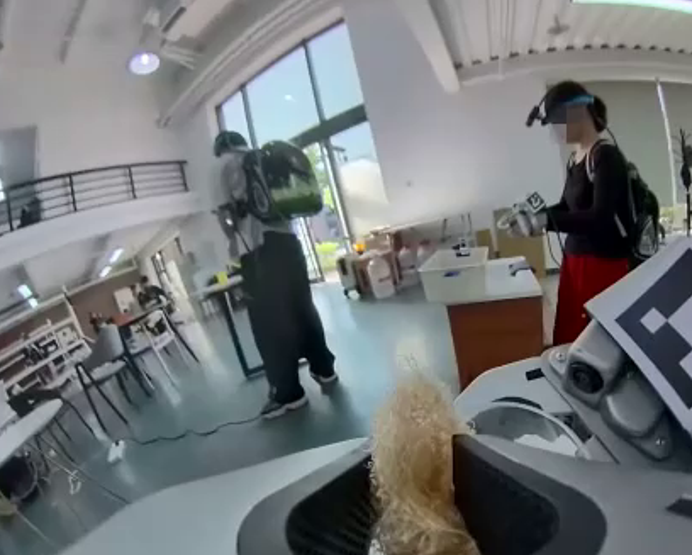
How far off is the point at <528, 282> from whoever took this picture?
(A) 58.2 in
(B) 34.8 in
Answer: (B) 34.8 in
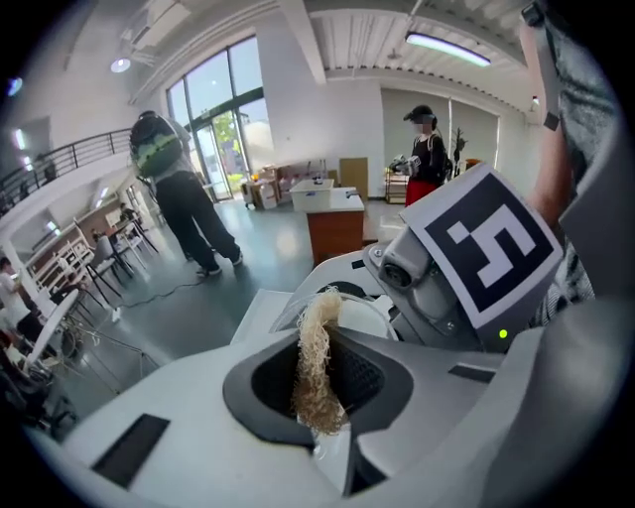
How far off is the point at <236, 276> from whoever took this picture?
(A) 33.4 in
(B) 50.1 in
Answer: (B) 50.1 in
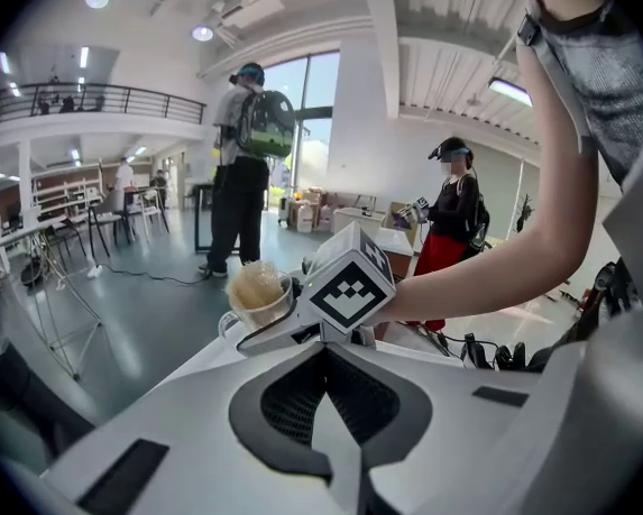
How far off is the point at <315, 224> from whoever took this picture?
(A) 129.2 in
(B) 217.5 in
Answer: (A) 129.2 in
